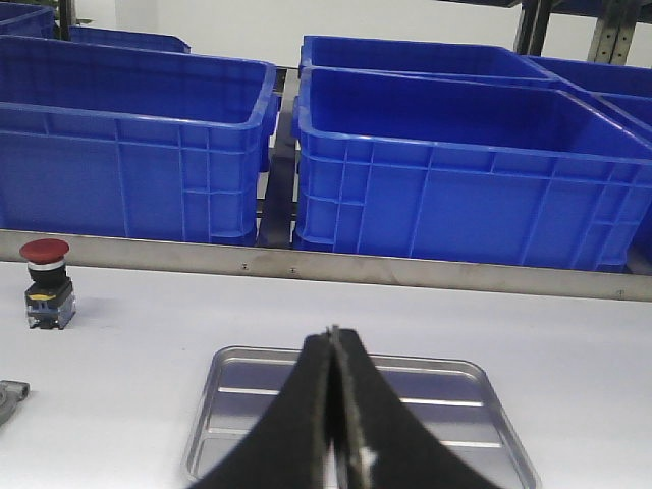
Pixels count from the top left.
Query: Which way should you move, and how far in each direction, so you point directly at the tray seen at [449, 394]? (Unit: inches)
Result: 4.0 right / 8.2 down
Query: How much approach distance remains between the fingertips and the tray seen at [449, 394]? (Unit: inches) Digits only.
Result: 10.1
